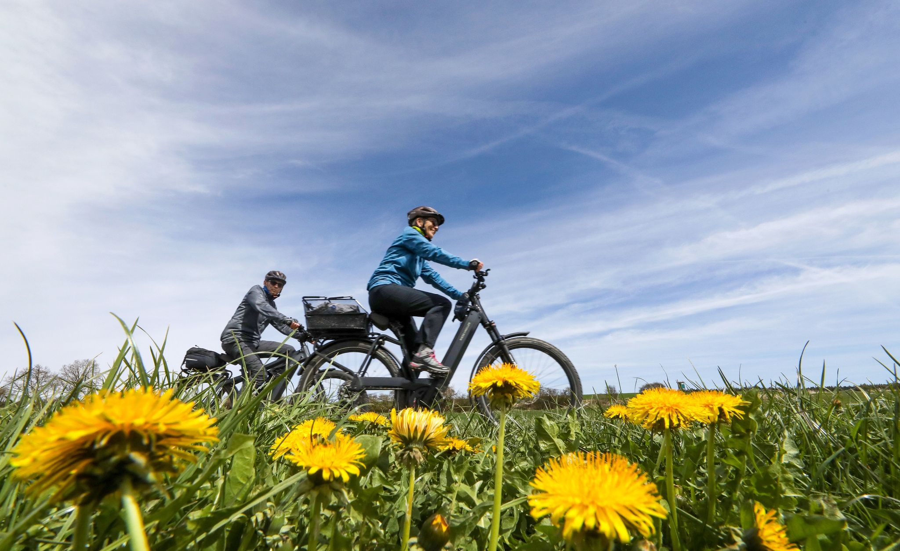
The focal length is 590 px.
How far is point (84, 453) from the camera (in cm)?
25.6
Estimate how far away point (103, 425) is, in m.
0.254
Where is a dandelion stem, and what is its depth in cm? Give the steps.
Pixel: (711, 473)
Endpoints: (710, 525), (711, 423)
Size in pixels = √((711 - 710)² + (525 - 423)²) = 102 px
True size ≈ 6.0 cm
Distance from the camera = focal length · true size / size in pixels = 590 · 6.0 / 102 = 34.7 cm
